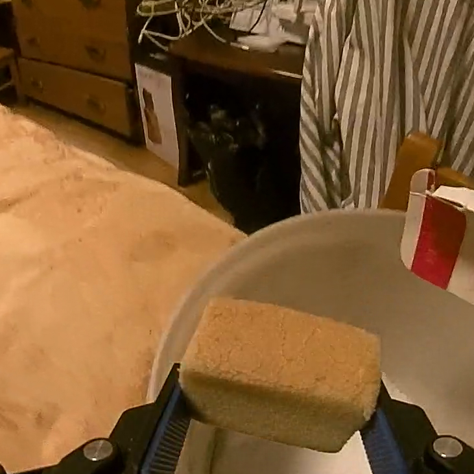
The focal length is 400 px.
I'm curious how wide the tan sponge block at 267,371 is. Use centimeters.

Somewhere near 5.0 centimeters.

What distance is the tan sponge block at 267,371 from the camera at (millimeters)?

Maybe 97 millimeters.

